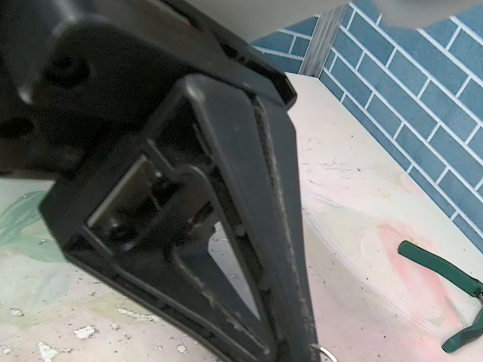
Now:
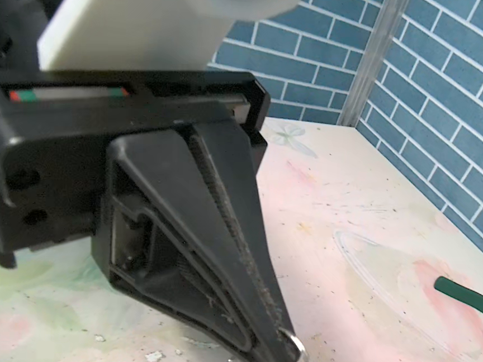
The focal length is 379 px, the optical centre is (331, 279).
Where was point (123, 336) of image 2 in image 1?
[47, 309]
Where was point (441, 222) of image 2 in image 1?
[406, 183]
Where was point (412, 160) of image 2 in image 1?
[378, 116]
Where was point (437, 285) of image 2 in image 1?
[401, 250]
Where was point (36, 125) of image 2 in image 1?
moved
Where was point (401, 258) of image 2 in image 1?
[365, 221]
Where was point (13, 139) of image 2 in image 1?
moved
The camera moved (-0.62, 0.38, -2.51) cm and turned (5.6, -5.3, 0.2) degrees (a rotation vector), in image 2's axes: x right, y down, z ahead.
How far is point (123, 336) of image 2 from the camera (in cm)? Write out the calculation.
In image 1: (47, 309)
Lens distortion: small
Without the rotation = (47, 309) rotated by (-5.6, 5.3, -0.2) degrees = (95, 345)
Parallax in x = 95 − 123 = -28 px
Pixels from centre = 95 − 331 = -236 px
Depth = (focal length × move right − pixels from centre × move ahead) ÷ parallax = (379 × (-0.62) − (-236) × (-2.51)) ÷ (-28) = (-234.98 − 592.36) ÷ (-28) = -827.34 ÷ (-28) = 29.5 cm
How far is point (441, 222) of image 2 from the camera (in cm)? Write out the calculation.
In image 1: (406, 183)
Lens distortion: small, but non-square pixels can throw off triangulation
Depth ≈ 68.2 cm
